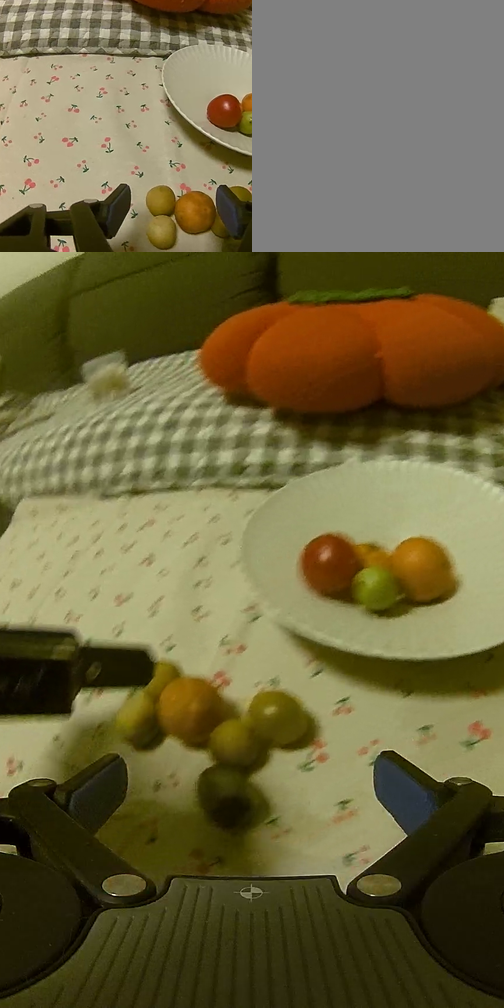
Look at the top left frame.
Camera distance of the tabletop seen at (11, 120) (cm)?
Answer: About 27.5 centimeters.
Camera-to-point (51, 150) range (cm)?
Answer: About 25.3 centimeters.
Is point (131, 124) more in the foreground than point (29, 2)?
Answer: Yes.
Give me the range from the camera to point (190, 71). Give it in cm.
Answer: About 32.5 centimeters.
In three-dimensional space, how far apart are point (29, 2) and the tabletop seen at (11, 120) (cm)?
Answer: About 21.3 centimeters.
